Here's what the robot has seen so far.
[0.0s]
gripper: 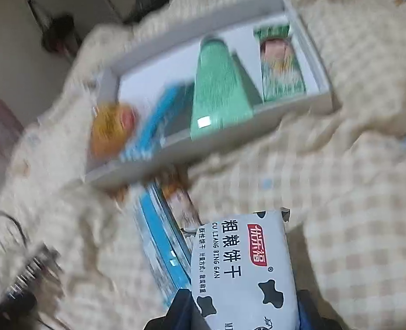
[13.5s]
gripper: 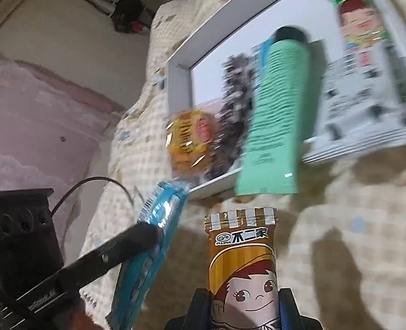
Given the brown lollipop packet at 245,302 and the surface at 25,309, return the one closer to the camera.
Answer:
brown lollipop packet at 245,302
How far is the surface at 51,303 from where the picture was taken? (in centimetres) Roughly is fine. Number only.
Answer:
13
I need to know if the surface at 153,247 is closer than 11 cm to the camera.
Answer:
No.
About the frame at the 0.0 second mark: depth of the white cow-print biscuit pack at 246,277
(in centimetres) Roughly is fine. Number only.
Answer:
10
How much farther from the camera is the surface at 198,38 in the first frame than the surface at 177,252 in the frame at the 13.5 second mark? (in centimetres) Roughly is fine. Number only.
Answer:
7
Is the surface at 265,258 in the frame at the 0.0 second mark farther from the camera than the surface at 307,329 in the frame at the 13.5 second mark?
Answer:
Yes.
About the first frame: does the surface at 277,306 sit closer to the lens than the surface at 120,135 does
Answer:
Yes.
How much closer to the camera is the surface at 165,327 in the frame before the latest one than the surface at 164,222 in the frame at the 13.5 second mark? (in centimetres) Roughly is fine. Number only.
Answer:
10
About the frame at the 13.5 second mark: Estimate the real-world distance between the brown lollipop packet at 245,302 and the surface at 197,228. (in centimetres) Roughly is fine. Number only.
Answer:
14
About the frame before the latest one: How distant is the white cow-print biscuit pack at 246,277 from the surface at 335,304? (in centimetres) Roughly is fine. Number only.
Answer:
4
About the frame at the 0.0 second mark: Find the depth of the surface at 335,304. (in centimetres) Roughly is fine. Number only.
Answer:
10
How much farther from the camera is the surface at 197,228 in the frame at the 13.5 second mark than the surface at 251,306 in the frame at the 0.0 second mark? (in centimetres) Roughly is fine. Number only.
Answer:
14
